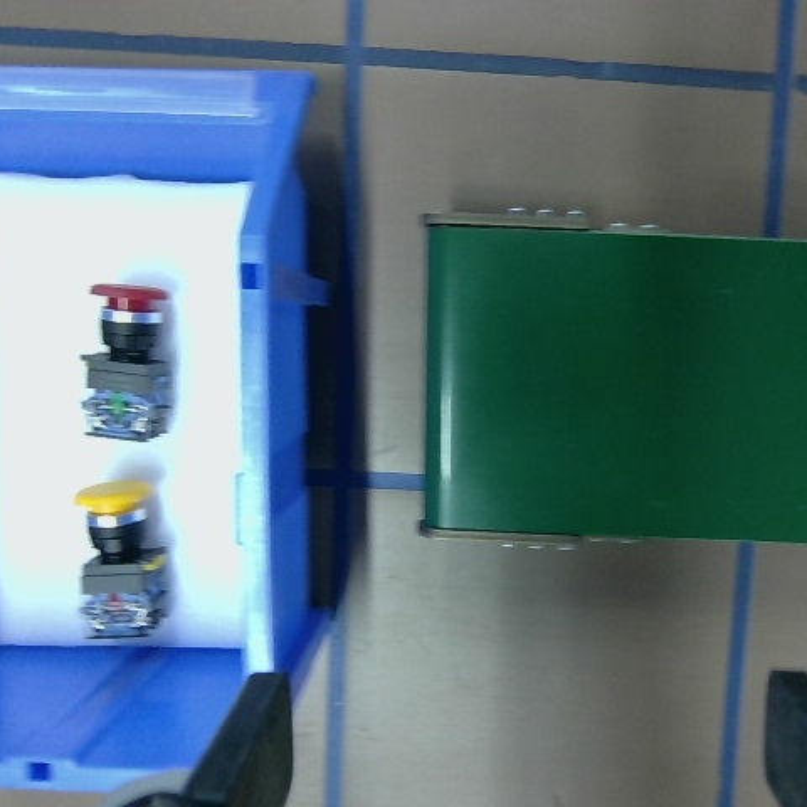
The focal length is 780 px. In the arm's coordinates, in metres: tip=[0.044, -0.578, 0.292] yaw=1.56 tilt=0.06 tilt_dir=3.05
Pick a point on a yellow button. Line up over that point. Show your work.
Yellow button: at (110, 496)
Spot straight below the gripper: (501, 497)
Offset right in the picture ≈ -0.202 m
Offset up in the picture ≈ 0.001 m
Picture right, in the arm's axes = (cos(yaw), sin(yaw)) = (cos(1.56), sin(1.56)) = (0.011, 1.000)
Picture up, in the arm's axes = (-sin(yaw), cos(yaw)) = (-1.000, 0.011)
Move = offset right × picture right + offset up × picture up = -0.202 × (0.011, 1.000) + 0.001 × (-1.000, 0.011) = (-0.003, -0.202) m
New position = tip + move = (0.044, -0.578) + (-0.003, -0.202) = (0.041, -0.780) m
Length of the move = √((-0.003)² + (-0.202)²) = 0.202 m
Lined up before moving (within 0.02 m)? 0.202 ≥ 0.02, so no
